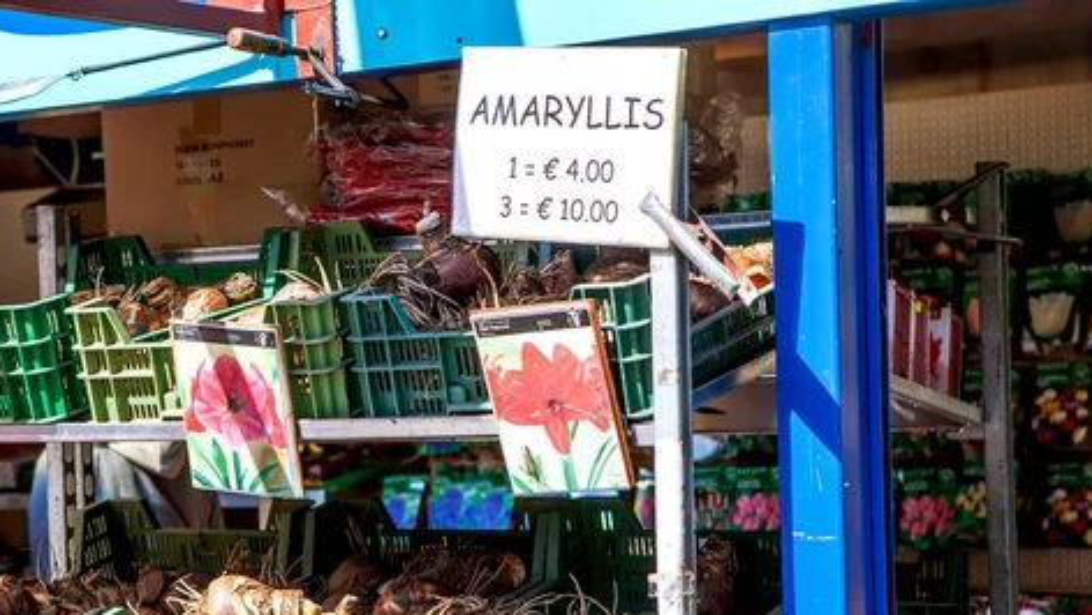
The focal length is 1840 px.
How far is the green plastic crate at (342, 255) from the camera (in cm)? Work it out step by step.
Opposite edges: (285, 254), (387, 254)
Actual size ≈ 20.0 cm
Apparent size = 387 - 285 = 102 px
Distance from the camera = focal length * actual size / apparent size = 1840 * 20.0 / 102 = 360.8 cm
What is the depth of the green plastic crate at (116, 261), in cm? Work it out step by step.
Opposite edges: (66, 273), (155, 260)
Actual size ≈ 18.8 cm
Apparent size = sqrt((155 - 66)^2 + (273 - 260)^2) = 90 px
Distance from the camera = focal length * actual size / apparent size = 1840 * 18.8 / 90 = 384.4 cm
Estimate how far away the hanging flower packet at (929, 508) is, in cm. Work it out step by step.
Opposite edges: (924, 467), (924, 550)
Actual size ≈ 22.1 cm
Apparent size = 550 - 467 = 83 px
Distance from the camera = focal length * actual size / apparent size = 1840 * 22.1 / 83 = 489.9 cm
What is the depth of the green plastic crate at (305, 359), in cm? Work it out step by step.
Opposite edges: (217, 319), (340, 319)
Actual size ≈ 20.4 cm
Apparent size = 340 - 217 = 123 px
Distance from the camera = focal length * actual size / apparent size = 1840 * 20.4 / 123 = 305.2 cm
